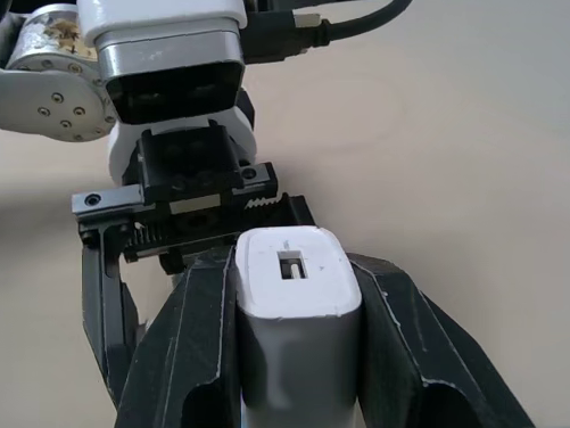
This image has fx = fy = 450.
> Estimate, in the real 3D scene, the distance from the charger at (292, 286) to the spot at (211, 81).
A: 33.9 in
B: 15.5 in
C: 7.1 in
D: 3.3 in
D
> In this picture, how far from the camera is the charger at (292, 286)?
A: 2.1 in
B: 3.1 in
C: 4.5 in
B
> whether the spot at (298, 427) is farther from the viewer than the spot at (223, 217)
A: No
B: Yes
A
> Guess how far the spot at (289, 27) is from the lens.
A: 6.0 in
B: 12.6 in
A
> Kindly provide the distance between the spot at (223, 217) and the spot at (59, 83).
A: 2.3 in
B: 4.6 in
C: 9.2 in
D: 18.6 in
B
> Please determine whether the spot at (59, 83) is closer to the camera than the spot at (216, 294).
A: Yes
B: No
B
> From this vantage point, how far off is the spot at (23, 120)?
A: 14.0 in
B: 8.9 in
B
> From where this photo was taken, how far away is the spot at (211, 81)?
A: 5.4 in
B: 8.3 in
A
